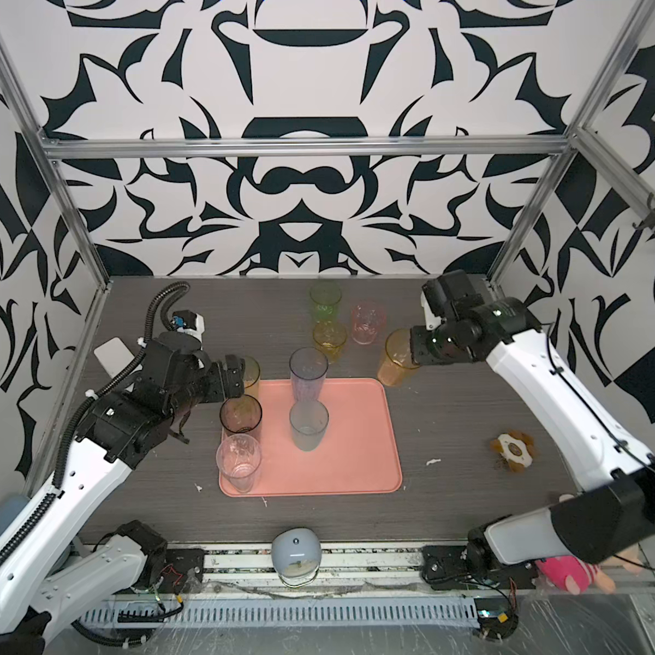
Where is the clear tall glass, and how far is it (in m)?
(239, 455), 0.828 m
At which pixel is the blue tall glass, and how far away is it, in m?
(308, 371), 0.869 m
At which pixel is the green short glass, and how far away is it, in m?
(326, 296), 1.077 m
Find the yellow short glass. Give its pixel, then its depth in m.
(323, 337), 1.020 m
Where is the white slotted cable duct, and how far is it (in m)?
(329, 610), 0.717 m
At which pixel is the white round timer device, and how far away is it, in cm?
(297, 552), 69.8 cm
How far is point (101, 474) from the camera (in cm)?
44.5
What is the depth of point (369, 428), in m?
0.92
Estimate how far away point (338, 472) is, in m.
0.87
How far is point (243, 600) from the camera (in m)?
0.73
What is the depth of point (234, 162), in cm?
101.4
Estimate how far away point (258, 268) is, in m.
1.26
